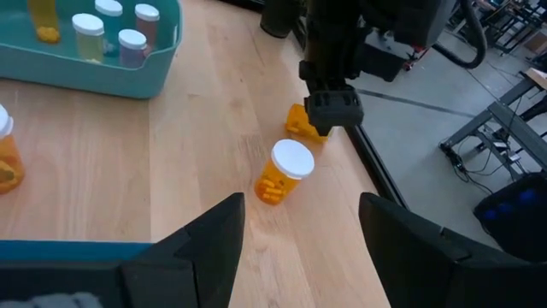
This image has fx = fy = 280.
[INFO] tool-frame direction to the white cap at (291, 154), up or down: down
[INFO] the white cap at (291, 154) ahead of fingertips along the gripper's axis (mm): 161
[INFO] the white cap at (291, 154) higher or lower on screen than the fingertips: higher
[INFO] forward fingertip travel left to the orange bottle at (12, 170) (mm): 94
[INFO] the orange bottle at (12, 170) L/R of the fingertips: left
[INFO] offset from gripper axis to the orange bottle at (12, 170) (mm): 209 to the left, then 28 down
